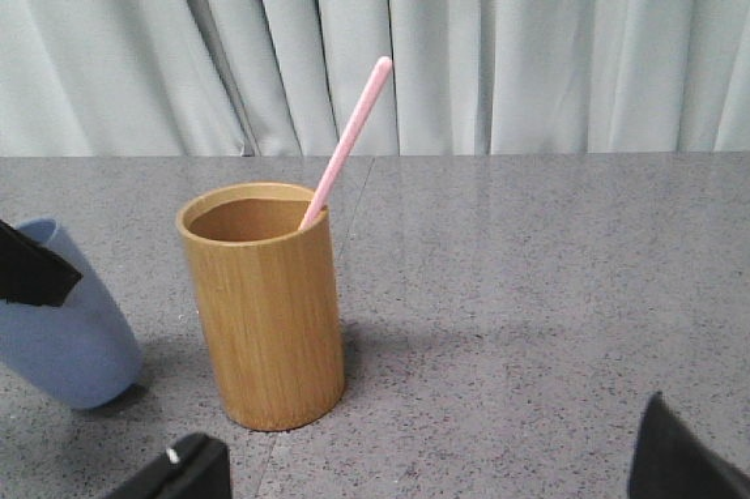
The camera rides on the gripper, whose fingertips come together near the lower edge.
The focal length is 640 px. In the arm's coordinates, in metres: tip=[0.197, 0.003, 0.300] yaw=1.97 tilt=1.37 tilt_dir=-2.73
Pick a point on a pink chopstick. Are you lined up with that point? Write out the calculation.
Pink chopstick: at (382, 71)
Spot straight below the gripper: below the image
Offset right in the image ≈ -0.017 m
Offset up in the image ≈ 0.243 m
Image right, in the arm's axes = (cos(yaw), sin(yaw)) = (cos(1.97), sin(1.97)) = (-0.389, 0.921)
Image up, in the arm's axes = (-sin(yaw), cos(yaw)) = (-0.921, -0.389)
Move = offset right × image right + offset up × image up = -0.017 × (-0.389, 0.921) + 0.243 × (-0.921, -0.389) = (-0.217, -0.110) m
Goal = tip + move = (0.197, 0.003) + (-0.217, -0.110) = (-0.020, -0.107) m
Distance to move = √((-0.217)² + (-0.110)²) = 0.243 m
Lined up (within 0.02 m)? 0.243 ≥ 0.02, so no
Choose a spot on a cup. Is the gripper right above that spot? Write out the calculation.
Cup: at (263, 273)
Spot straight below the gripper: below the image
Offset right in the image ≈ -0.088 m
Offset up in the image ≈ 0.209 m
Image right, in the arm's axes = (cos(yaw), sin(yaw)) = (cos(1.97), sin(1.97)) = (-0.389, 0.921)
Image up, in the arm's axes = (-sin(yaw), cos(yaw)) = (-0.921, -0.389)
Move = offset right × image right + offset up × image up = -0.088 × (-0.389, 0.921) + 0.209 × (-0.921, -0.389) = (-0.158, -0.162) m
Goal = tip + move = (0.197, 0.003) + (-0.158, -0.162) = (0.039, -0.159) m
Distance to move = √((-0.158)² + (-0.162)²) = 0.226 m
Lined up (within 0.02 m)? 0.226 ≥ 0.02, so no
